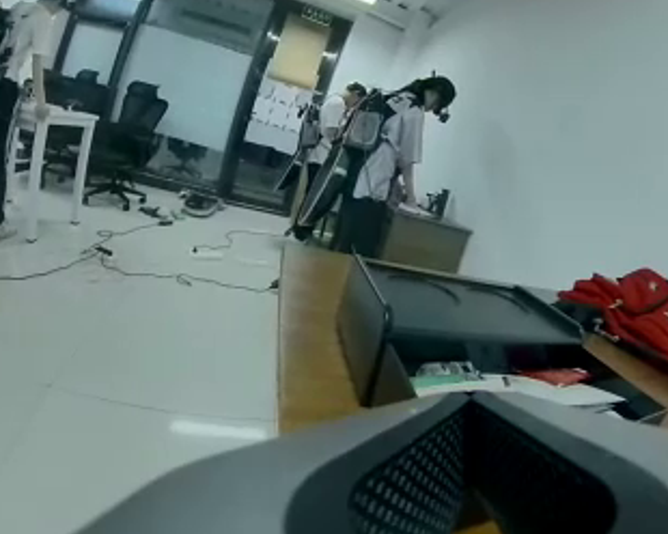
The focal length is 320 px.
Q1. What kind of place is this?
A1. An indoor office or workroom

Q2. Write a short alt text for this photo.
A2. A tilted view of a white-walled office where people wearing backpacks stand near desks, with cables running across the floor.

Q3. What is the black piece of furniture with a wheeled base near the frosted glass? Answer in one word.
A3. Chair

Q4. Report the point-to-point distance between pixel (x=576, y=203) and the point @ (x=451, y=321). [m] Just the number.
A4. 1.14

